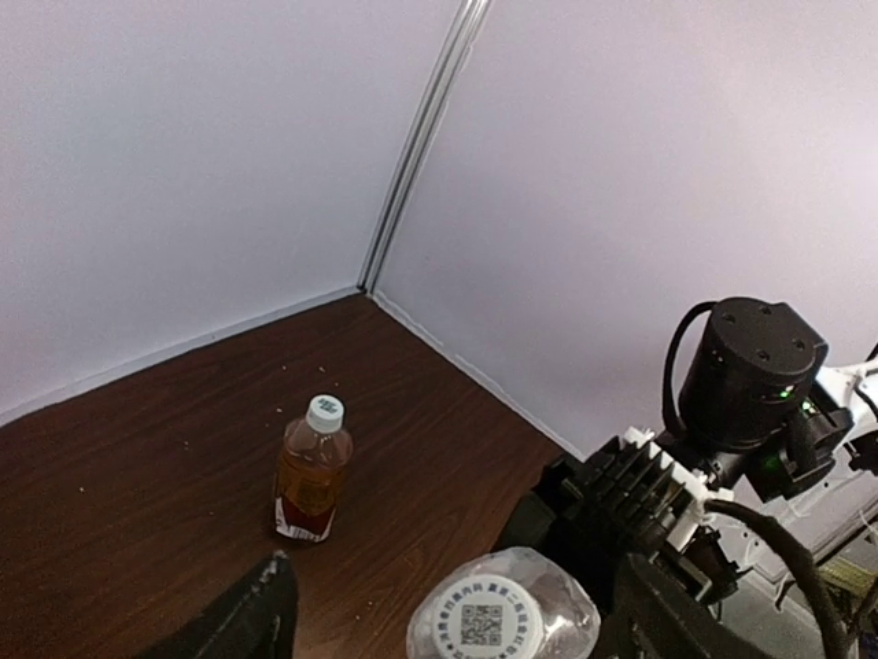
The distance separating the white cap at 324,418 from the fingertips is 0.30 meters.
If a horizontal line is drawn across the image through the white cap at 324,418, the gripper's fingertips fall below it.
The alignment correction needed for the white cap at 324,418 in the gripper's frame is 0.11 meters to the left and 0.12 meters down.
